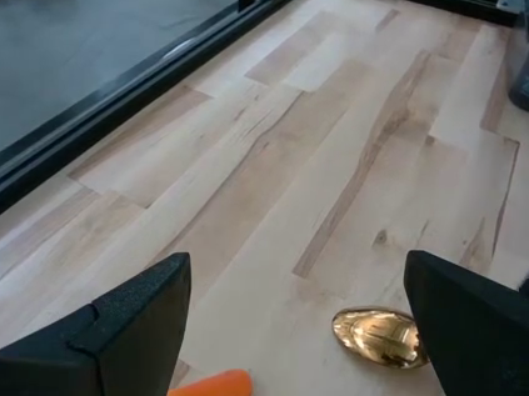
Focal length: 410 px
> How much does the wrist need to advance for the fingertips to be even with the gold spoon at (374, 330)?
5.1 inches
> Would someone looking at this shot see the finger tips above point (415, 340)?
yes
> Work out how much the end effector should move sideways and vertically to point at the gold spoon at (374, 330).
2.5 inches to the right, then 4.8 inches down
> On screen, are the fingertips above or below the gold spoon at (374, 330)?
above
